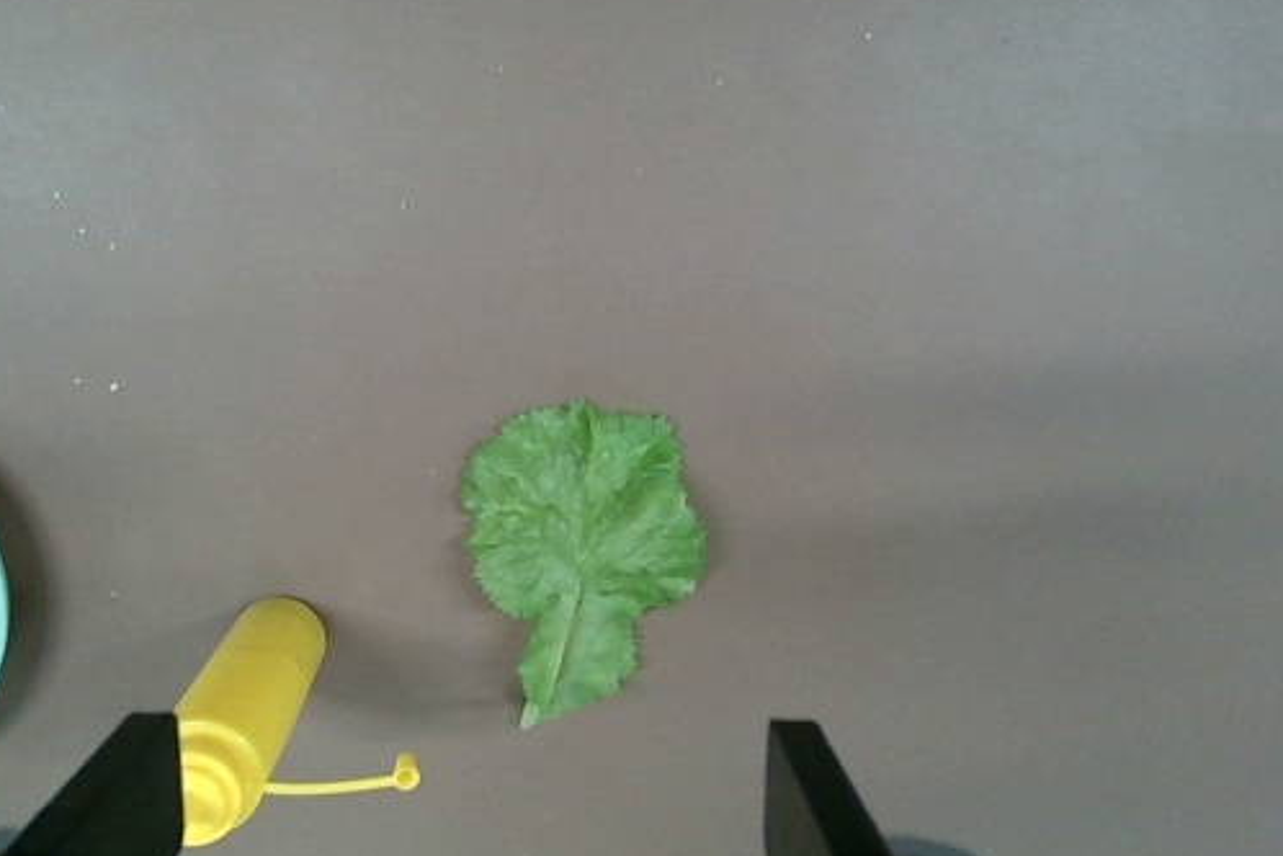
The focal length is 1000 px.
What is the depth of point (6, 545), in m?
0.503
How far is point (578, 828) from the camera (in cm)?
53.0
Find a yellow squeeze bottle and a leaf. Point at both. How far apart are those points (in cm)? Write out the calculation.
Yellow squeeze bottle: at (243, 702), depth ≈ 40.4 cm
Leaf: at (586, 535), depth ≈ 49.6 cm
Gap in the image plane ≈ 15.3 cm
Depth gap = 49.6 - 40.4 = 9.2 cm
Straight-line distance = √(gap in the image plane² + depth gap²) = √(15.3² + 9.2²) = 17.9 cm
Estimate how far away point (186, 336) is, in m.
0.487
